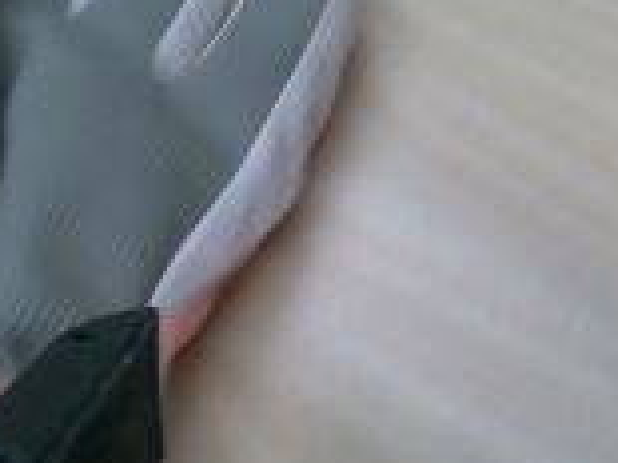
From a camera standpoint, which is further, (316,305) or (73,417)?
(316,305)

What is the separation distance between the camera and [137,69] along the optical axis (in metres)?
0.192

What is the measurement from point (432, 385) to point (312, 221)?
4.5 centimetres

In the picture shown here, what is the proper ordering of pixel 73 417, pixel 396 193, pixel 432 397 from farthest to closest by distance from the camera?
1. pixel 396 193
2. pixel 432 397
3. pixel 73 417

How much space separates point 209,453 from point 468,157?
8.4 centimetres

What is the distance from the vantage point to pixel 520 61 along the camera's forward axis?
0.660ft

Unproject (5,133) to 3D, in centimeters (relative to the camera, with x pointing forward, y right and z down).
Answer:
(18.5, -6.3, -2.0)

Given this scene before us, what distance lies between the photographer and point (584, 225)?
0.180m

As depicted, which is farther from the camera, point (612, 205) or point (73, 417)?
point (612, 205)

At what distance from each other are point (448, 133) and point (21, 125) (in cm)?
9.1

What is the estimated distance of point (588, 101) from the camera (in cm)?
19.4

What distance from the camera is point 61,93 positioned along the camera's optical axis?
7.25 inches

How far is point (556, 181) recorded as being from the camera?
0.608 ft

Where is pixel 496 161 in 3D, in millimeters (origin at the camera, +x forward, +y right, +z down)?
(190, 41, -15)

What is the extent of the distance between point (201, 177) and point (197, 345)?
0.113 feet

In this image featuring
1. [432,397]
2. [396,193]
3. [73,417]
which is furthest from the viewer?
[396,193]

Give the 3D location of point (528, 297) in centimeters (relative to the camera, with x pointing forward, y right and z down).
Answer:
(17.3, 4.5, 1.3)

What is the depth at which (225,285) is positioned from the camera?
18.1cm

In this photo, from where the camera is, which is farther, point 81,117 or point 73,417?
point 81,117

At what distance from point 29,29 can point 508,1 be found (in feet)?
0.361

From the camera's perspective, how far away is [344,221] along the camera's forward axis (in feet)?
0.615

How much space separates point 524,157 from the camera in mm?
189
